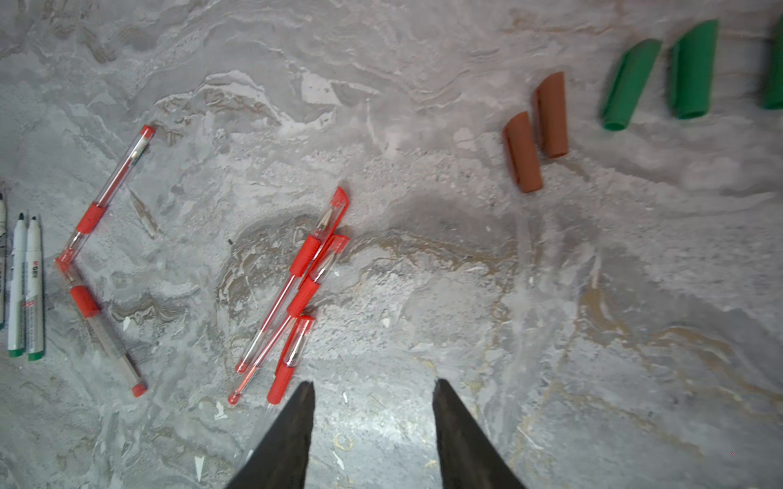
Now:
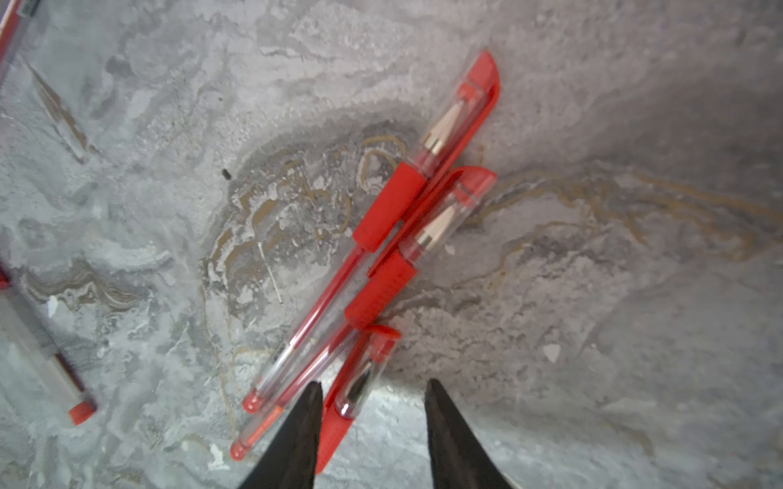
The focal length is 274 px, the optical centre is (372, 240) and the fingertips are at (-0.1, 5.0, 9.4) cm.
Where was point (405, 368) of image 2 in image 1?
[320, 339]
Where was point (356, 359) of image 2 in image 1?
[294, 334]
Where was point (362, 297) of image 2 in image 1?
[295, 301]
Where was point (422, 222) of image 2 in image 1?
[320, 261]
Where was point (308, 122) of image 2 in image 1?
[270, 215]
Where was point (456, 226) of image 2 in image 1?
[336, 262]
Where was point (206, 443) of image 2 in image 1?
[213, 401]
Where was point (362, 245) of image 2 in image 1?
[294, 274]
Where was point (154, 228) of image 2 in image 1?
[191, 272]
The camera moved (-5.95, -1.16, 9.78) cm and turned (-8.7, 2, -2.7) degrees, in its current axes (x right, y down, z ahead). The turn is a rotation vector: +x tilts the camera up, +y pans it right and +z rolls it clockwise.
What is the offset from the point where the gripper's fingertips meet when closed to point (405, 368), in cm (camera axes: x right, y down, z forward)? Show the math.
In image 1: (320, 339)
Lens distortion: small
With the camera's turn undone = (320, 339) rotated by (8.7, -2, 2.7) degrees = (309, 292)
Shift in x = 309 − 405 = -96 px
Pixels from centre = 309 − 372 = -63 px
Depth = (focal length × move right − pixels from centre × move ahead) ÷ shift = (274 × (-5.95) − (-63) × 9.78) ÷ (-96) = (-1630.3 − (-616.14)) ÷ (-96) = -1014.16 ÷ (-96) = 10.6 cm
Right of the camera ≈ 1.3 cm
Down from the camera ≈ 4.6 cm
Offset = (right, down, depth) − fingertips = (1.3, 4.6, 10.6) − (-0.1, 5.0, 9.4) = (1.4, -0.4, 1.2) cm
Between the fingers? maybe
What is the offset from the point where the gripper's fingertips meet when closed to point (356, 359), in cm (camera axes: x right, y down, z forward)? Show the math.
In image 1: (294, 334)
Lens distortion: small
With the camera's turn undone = (294, 334) rotated by (8.7, -2, 2.7) degrees = (283, 286)
Shift in x = 283 − 356 = -73 px
Pixels from centre = 283 − 372 = -89 px
Depth = (focal length × move right − pixels from centre × move ahead) ÷ shift = (274 × (-5.95) − (-89) × 9.78) ÷ (-73) = (-1630.3 − (-870.42)) ÷ (-73) = -759.88 ÷ (-73) = 10.4 cm
Right of the camera ≈ -0.6 cm
Down from the camera ≈ 4.3 cm
Offset = (right, down, depth) − fingertips = (-0.6, 4.3, 10.4) − (-0.1, 5.0, 9.4) = (-0.5, -0.7, 1.0) cm
Between the fingers? maybe
